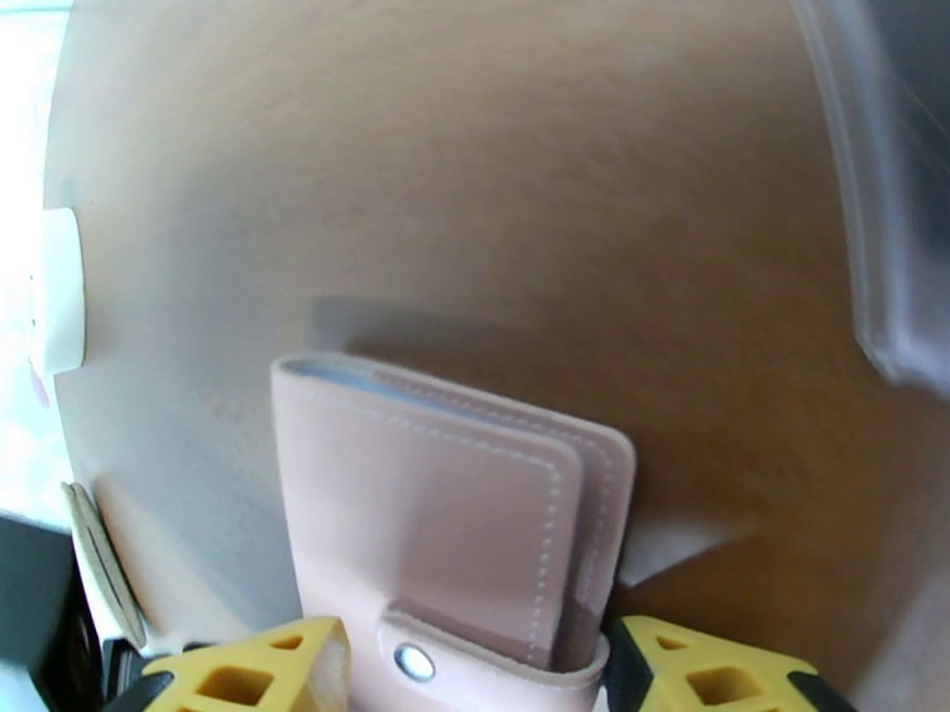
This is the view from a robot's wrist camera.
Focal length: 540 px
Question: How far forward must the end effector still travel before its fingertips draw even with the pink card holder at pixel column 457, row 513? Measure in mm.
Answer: About 7 millimetres, forward only.

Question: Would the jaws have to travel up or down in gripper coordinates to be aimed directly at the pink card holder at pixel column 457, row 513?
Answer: The gripper should go up.

